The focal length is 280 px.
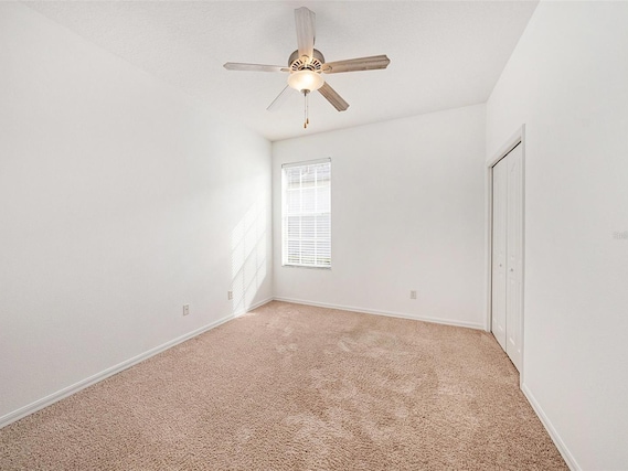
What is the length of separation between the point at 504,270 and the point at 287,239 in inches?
118

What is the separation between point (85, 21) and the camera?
192 cm

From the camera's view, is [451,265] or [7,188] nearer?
[7,188]

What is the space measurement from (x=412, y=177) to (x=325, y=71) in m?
2.24

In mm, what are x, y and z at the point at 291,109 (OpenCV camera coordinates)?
(-291, -1575, 3453)

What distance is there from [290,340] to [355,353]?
740mm

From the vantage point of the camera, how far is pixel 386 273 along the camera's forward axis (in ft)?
13.1

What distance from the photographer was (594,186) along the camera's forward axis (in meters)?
1.37

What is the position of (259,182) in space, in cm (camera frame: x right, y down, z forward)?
(-88, -84, 436)

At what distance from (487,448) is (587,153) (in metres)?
1.65

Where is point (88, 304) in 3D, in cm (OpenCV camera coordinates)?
(-182, 56, 213)

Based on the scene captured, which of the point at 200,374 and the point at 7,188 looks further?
the point at 200,374

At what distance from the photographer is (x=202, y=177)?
3.27 metres

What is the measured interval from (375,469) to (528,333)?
1470mm

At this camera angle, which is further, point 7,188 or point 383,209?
point 383,209

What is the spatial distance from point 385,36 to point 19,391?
365cm

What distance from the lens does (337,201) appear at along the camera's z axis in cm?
425

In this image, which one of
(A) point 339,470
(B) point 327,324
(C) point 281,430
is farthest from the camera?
(B) point 327,324

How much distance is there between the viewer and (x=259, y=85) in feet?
9.29

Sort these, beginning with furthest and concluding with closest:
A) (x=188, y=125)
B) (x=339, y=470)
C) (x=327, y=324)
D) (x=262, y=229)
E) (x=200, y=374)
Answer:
(x=262, y=229)
(x=327, y=324)
(x=188, y=125)
(x=200, y=374)
(x=339, y=470)

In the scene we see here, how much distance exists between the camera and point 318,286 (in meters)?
4.42

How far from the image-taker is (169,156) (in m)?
2.84

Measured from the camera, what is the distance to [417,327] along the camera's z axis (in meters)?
3.56
